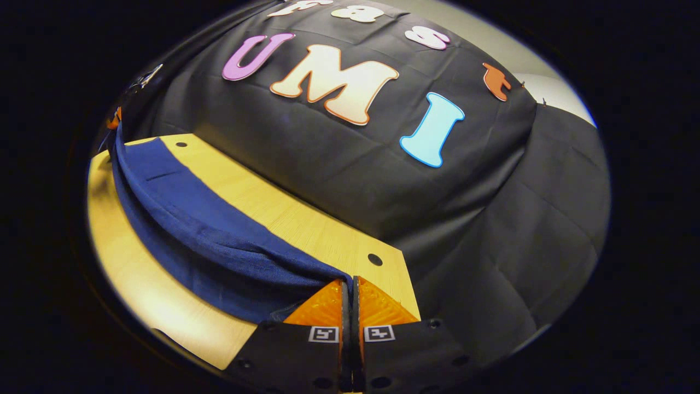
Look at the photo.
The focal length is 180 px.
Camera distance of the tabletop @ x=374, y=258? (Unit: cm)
Looks like 53.0 cm.
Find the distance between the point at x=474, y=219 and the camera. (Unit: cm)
The depth is 65.7 cm.
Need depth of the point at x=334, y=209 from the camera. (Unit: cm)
Its depth is about 62.8 cm.
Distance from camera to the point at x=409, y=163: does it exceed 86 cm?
no
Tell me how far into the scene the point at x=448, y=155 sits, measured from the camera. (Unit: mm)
Maybe 531 mm.
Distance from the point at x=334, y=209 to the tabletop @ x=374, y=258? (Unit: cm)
They're about 24.0 cm apart.
